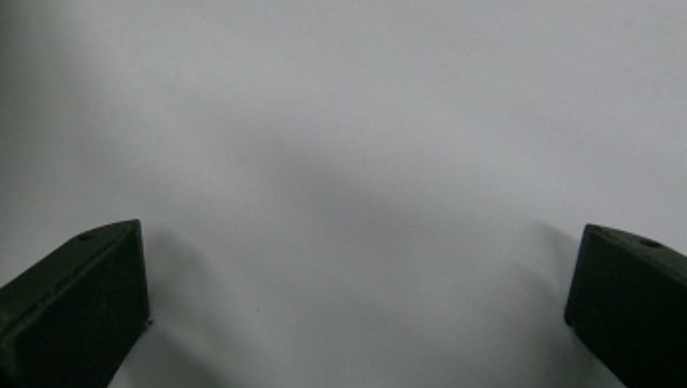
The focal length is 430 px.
**Question:** I'm trying to figure out if the point at (455, 249) or the point at (656, 42) is closer to the camera. Which?
a) the point at (455, 249)
b) the point at (656, 42)
**Answer:** a

**Question:** I'm trying to figure out if the point at (684, 180) or the point at (229, 315) is closer to the camera. Which?
a) the point at (229, 315)
b) the point at (684, 180)
**Answer:** a

**Question:** distance from camera to the point at (453, 209)?
a) 21.8 inches
b) 10.8 inches
c) 5.4 inches
**Answer:** c

**Question:** Along the viewing direction, how far away is the point at (560, 184)?
a) 11.8 inches
b) 2.7 inches
c) 1.3 inches
d) 5.6 inches
**Answer:** d

